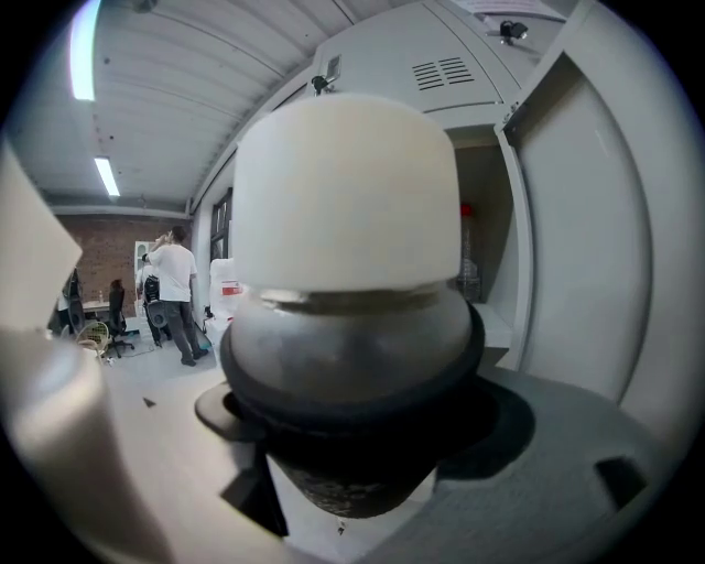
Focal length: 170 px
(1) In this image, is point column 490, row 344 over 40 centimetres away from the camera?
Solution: nope
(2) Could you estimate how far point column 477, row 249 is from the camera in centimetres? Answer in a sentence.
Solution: From where the picture was taken, point column 477, row 249 is about 34.1 centimetres away.
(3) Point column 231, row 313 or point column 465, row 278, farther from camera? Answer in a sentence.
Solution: Of the two, point column 231, row 313 and point column 465, row 278, the farther is point column 231, row 313.
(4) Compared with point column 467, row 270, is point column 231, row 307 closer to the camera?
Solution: nope
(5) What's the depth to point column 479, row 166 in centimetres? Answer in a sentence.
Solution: The distance from the camera to point column 479, row 166 is 17.3 centimetres.
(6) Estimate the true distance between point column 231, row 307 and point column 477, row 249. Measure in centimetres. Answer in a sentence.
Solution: Taking depth into account, point column 231, row 307 and point column 477, row 249 are 142.5 centimetres apart.
